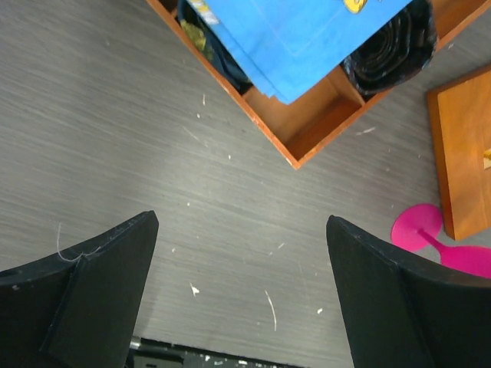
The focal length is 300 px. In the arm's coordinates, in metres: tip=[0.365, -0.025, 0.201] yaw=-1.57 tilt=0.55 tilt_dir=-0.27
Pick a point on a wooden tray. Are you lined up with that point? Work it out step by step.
Wooden tray: pixel (301, 126)
Going straight down, the gripper lands at: (215, 140)
Error right in the image: about 0.092 m
Error up in the image: about 0.013 m
Image right, in the arm's axes = (cos(yaw), sin(yaw)) = (cos(-1.57), sin(-1.57)) = (0.001, -1.000)
Image up, in the arm's axes = (-sin(yaw), cos(yaw)) = (1.000, 0.001)
Move = error right * image right + error up * image up = 0.092 * (0.001, -1.000) + 0.013 * (1.000, 0.001) = (0.013, -0.092) m
New position = tip + move = (0.365, -0.025) + (0.013, -0.092) = (0.378, -0.117) m
Distance to move = sqrt(0.013^2 + (-0.092)^2) = 0.093 m
Lined up (within 0.02 m)? 0.093 >= 0.02, so no
